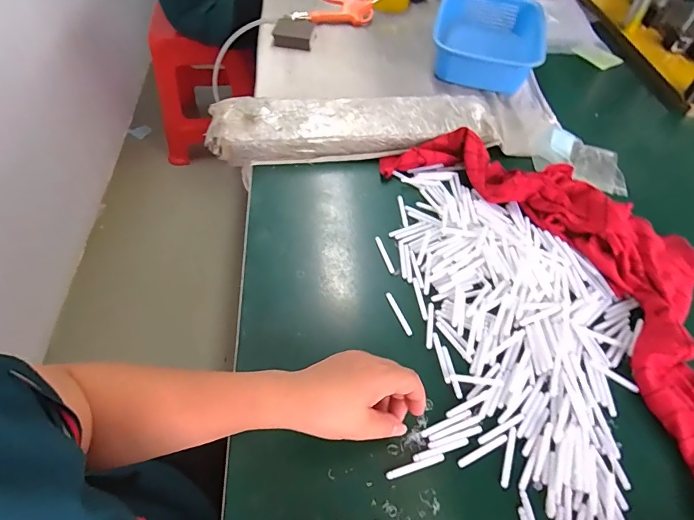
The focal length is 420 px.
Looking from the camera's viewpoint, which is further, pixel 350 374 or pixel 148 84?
pixel 148 84

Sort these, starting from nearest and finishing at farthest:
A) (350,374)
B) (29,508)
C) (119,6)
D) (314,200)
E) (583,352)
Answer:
1. (29,508)
2. (350,374)
3. (583,352)
4. (314,200)
5. (119,6)

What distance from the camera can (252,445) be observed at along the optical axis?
402 mm

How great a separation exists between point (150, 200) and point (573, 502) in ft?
5.013

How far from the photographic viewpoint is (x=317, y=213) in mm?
591

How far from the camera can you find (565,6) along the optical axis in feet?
3.347

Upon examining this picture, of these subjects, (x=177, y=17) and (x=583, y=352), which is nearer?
(x=583, y=352)

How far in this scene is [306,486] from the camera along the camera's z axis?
39.2 cm

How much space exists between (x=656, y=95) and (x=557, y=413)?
86.8 centimetres

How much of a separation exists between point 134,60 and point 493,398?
4.785 feet

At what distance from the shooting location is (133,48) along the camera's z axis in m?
1.299

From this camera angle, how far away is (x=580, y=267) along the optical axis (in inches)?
21.80

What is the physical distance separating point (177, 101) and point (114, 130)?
32.1cm

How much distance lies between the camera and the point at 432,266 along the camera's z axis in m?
0.545

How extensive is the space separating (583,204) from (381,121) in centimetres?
32.4

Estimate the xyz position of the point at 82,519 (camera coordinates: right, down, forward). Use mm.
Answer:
(-116, 114, 184)

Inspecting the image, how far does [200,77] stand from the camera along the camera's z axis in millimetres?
1646

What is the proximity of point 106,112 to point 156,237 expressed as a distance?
47.6 cm

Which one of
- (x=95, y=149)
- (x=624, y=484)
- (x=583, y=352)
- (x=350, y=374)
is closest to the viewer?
(x=350, y=374)

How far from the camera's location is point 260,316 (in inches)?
19.42

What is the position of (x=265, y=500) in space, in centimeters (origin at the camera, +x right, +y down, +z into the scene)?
(-7.4, 22.0, 38.3)

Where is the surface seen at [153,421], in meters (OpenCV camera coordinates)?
(-0.157, 0.131, 0.341)

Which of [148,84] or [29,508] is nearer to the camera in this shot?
[29,508]
